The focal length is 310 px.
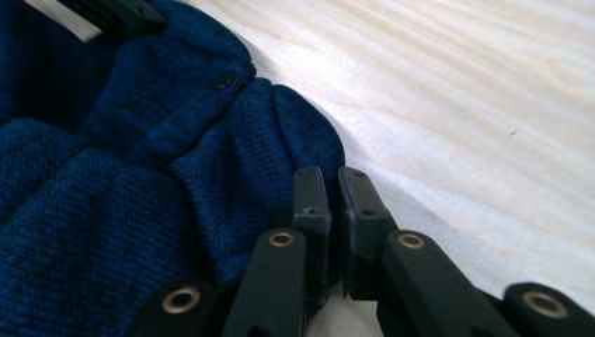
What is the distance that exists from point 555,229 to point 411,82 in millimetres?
75

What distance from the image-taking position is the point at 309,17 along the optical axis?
15.5 centimetres

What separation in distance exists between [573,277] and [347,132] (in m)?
0.09

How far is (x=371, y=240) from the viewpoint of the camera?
2.86 inches

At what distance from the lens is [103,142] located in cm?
10.0

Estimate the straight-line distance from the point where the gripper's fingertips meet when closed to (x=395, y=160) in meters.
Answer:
0.03

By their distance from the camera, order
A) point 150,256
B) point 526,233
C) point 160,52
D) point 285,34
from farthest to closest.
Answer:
point 285,34 → point 160,52 → point 526,233 → point 150,256

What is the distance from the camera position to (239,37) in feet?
0.52

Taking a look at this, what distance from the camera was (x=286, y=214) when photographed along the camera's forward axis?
8.3 cm

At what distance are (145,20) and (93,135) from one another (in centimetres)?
5.7

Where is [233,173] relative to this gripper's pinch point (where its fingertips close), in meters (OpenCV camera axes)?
(-0.029, -0.005, -0.013)

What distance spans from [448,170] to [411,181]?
0.01 metres

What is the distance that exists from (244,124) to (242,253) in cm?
4.4

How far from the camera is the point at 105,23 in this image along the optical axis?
12.7 centimetres

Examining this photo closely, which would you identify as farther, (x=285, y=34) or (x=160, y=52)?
(x=285, y=34)

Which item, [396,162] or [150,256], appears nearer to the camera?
[150,256]

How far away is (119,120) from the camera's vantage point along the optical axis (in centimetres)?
10.4

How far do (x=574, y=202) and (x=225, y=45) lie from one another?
14.2cm

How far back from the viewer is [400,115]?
127 mm

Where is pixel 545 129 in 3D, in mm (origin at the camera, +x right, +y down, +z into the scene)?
(94, -14, 114)

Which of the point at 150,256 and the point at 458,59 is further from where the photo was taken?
the point at 458,59

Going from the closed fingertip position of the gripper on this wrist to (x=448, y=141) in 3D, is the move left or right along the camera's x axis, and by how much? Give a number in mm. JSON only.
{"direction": "right", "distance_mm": 51}

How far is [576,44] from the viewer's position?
0.12 m

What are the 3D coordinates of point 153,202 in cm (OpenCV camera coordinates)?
(-4.0, 1.0, 8.5)

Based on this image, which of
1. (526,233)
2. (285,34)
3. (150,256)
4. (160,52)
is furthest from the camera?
(285,34)

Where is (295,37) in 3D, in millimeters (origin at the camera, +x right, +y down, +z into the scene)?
(-1, -65, 152)

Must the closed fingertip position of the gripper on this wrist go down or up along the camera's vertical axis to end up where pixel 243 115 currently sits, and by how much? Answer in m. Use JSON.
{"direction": "up", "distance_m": 0.025}
